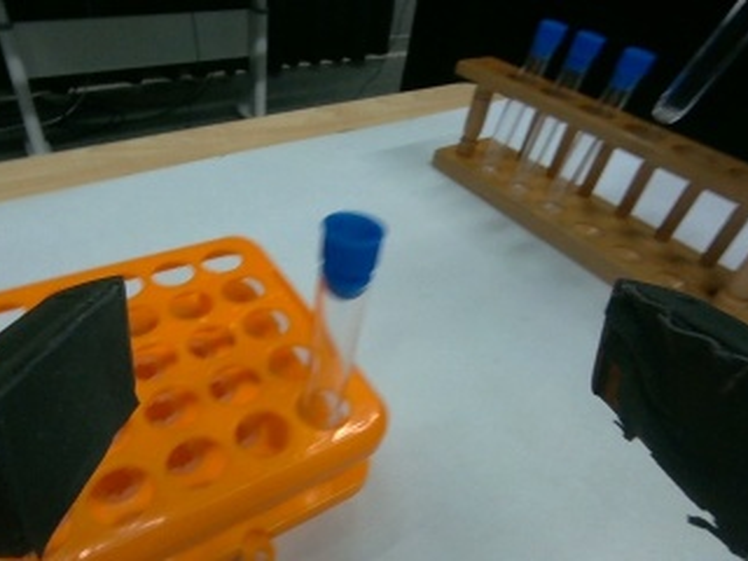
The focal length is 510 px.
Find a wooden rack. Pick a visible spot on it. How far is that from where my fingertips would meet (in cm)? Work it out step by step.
Where the fingertips would meet: pixel (358, 314), depth ≈ 11.4 cm
Wooden rack: pixel (590, 227), depth ≈ 34.4 cm
Forward = object depth - fingertip depth = 34.4 - 11.4 = 23.0 cm
Right of the fingertips ≈ 17.7 cm
Down from the fingertips ≈ -4.4 cm
Straight-line distance = sqrt(forward^2 + right^2 + down^2) = sqrt(23.0^2 + 17.7^2 + (-4.4)^2) = 29.4 cm
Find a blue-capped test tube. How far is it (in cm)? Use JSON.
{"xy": [351, 227], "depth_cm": 13.1}
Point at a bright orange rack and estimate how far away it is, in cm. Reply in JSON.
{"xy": [220, 473], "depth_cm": 15.3}
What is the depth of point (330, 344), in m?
0.15
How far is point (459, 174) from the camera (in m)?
0.40
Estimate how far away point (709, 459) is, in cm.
6.8
